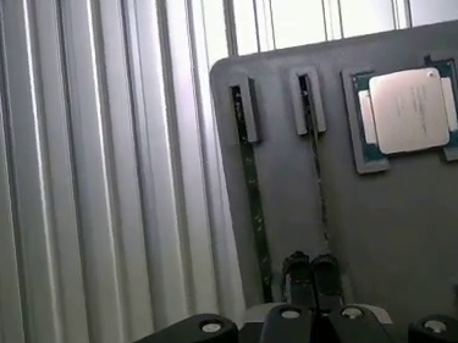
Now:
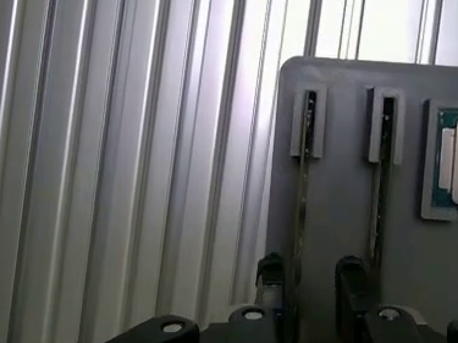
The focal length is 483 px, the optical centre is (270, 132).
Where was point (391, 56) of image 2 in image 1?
[304, 38]
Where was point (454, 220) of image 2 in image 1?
[388, 168]
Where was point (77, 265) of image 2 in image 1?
[73, 287]
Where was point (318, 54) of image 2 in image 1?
[240, 52]
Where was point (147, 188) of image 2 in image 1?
[119, 205]
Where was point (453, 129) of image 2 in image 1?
[367, 90]
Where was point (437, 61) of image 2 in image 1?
[344, 33]
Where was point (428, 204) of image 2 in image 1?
[361, 160]
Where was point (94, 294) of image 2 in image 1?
[94, 310]
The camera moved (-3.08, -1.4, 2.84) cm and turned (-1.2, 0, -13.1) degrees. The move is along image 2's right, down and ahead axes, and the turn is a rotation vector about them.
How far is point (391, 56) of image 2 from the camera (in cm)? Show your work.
Same point in image 1: (304, 38)
Lens distortion: small
Corrected for the turn = (304, 38) rotated by (1.2, 0, 13.1) degrees = (326, 38)
Shift in x = 326 - 391 = -65 px
Pixels from centre = 326 - 270 = 56 px
Depth = (focal length * move right - pixels from centre * move ahead) / shift = (483 * (-3.08) - 56 * 2.84) / (-65) = (-1487.64 - 159.04) / (-65) = -1646.68 / (-65) = 25.3 cm
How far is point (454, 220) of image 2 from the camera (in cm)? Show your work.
Same point in image 1: (388, 168)
Lens distortion: small
Corrected for the turn = (388, 168) rotated by (1.2, 0, 13.1) degrees = (378, 184)
Shift in x = 378 - 454 = -76 px
Pixels from centre = 378 - 270 = 108 px
Depth = (focal length * move right - pixels from centre * move ahead) / shift = (483 * (-3.08) - 108 * 2.84) / (-76) = (-1487.64 - 306.72) / (-76) = -1794.36 / (-76) = 23.6 cm
